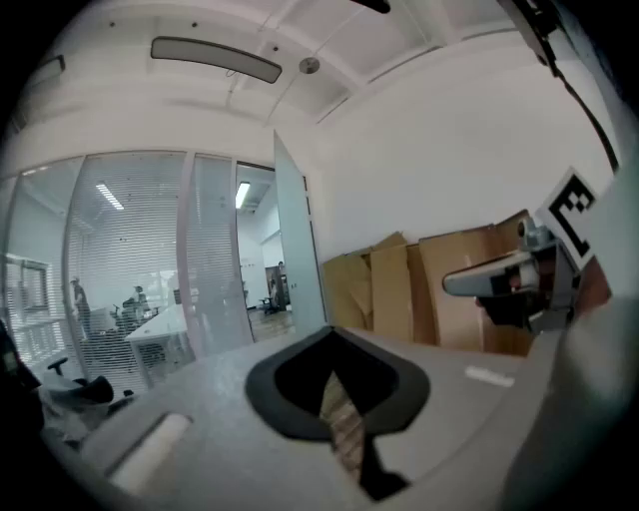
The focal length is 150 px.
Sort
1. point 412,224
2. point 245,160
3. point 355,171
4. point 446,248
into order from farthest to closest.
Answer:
point 355,171 > point 245,160 > point 412,224 > point 446,248

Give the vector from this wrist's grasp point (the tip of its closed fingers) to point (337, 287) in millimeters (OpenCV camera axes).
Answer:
(132, 287, 1320)

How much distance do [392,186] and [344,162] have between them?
745mm

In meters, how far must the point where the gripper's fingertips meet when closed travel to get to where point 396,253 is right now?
1.049

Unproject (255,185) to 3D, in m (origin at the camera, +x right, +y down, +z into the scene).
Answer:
(-0.696, -0.692, 1.375)

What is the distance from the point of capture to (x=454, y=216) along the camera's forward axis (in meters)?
0.855

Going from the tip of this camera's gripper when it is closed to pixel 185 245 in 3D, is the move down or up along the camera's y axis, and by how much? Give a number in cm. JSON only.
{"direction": "up", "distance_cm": 11.3}

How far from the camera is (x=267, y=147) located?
4.800ft

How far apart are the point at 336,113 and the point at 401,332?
2779mm

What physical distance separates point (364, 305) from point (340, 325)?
412 mm

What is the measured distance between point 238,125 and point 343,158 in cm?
129.7

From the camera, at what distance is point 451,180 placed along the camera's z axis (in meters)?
0.844

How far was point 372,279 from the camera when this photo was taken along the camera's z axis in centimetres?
110.6

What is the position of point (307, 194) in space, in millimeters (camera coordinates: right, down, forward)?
(-202, -720, 1756)

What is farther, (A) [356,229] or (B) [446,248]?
(A) [356,229]

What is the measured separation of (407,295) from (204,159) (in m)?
2.004

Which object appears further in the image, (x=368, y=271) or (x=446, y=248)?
(x=368, y=271)

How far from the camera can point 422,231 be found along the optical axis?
3.424ft

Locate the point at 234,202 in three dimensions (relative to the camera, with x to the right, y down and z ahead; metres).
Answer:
(-0.799, -0.456, 1.190)

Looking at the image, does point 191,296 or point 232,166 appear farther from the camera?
point 232,166

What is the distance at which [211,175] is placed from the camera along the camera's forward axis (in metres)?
1.064

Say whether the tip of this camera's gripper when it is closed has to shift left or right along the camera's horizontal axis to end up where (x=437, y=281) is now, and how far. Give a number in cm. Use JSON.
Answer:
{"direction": "right", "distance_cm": 67.3}

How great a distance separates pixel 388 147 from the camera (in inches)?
47.38

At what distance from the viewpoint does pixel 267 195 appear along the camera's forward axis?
144.7 centimetres

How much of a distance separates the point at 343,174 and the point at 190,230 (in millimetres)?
1645

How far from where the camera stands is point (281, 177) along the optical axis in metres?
1.032

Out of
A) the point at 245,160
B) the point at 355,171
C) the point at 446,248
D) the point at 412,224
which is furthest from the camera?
the point at 355,171
